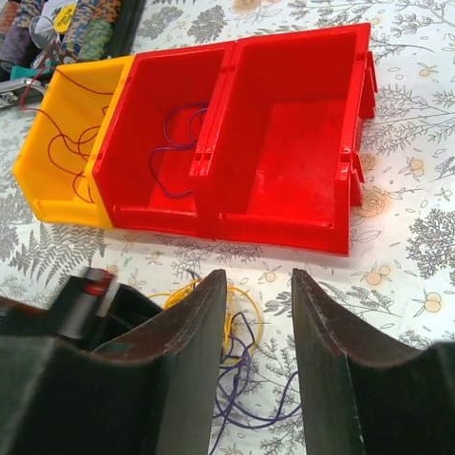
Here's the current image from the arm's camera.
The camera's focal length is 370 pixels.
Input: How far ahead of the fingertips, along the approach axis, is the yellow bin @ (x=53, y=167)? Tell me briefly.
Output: Estimated 25.0 cm.
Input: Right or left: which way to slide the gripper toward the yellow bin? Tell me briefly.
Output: Easy: left.
